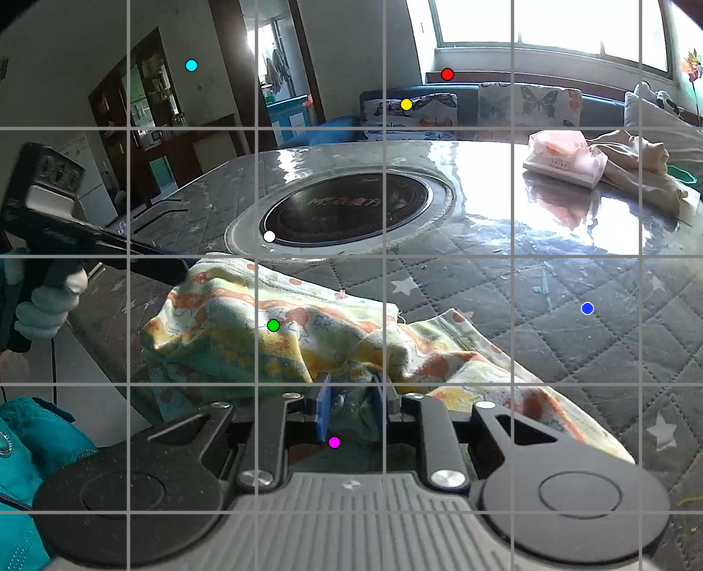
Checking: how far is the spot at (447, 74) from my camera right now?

178.5 cm

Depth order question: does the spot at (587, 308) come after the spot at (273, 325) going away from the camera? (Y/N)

Y

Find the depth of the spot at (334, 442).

15.2 cm

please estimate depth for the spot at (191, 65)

227.7 cm

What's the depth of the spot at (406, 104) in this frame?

168.5 cm

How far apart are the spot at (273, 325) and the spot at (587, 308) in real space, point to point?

22.4 cm

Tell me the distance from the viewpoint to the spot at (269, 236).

39.9 cm

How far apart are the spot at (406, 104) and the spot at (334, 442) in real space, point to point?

201.5 cm

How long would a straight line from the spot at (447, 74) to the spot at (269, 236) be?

218.6 cm

